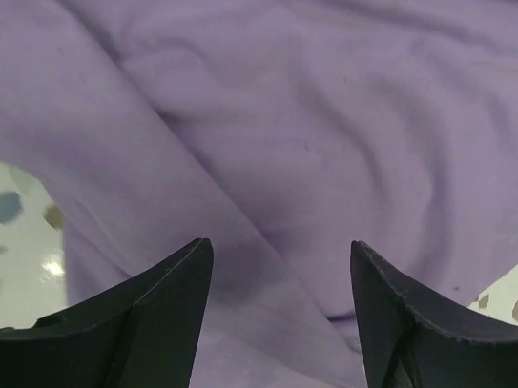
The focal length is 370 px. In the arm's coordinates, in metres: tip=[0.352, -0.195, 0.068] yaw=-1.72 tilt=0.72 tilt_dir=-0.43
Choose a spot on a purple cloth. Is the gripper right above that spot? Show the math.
Purple cloth: at (285, 108)
Spot straight below the gripper: (260, 217)
Error right in the image ≈ 0.014 m
Error up in the image ≈ 0.058 m
Image right, in the arm's axes = (cos(yaw), sin(yaw)) = (cos(-1.72), sin(-1.72)) = (-0.149, -0.989)
Image up, in the arm's axes = (-sin(yaw), cos(yaw)) = (0.989, -0.149)
Move = error right × image right + error up × image up = 0.014 × (-0.149, -0.989) + 0.058 × (0.989, -0.149) = (0.055, -0.022) m
Goal = tip + move = (0.352, -0.195) + (0.055, -0.022) = (0.407, -0.217) m
Length of the move = √(0.055² + (-0.022)²) = 0.059 m
Lined up (within 0.02 m)? 0.059 ≥ 0.02, so no
